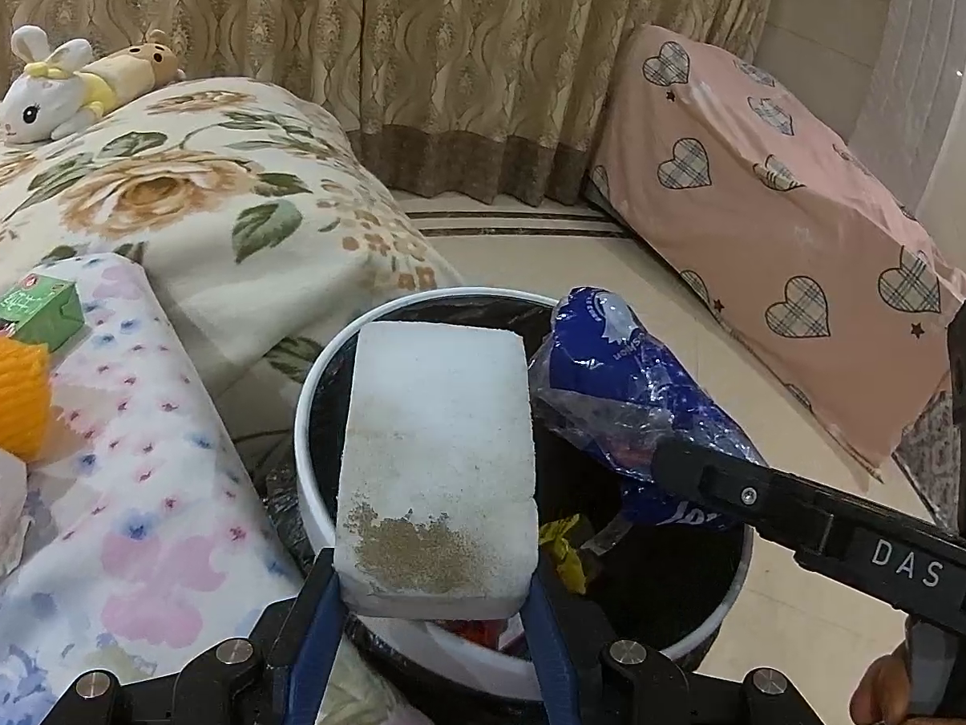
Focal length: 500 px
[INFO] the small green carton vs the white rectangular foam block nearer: white rectangular foam block
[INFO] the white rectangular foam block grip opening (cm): 4.6
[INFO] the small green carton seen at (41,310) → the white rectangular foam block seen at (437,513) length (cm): 25.8
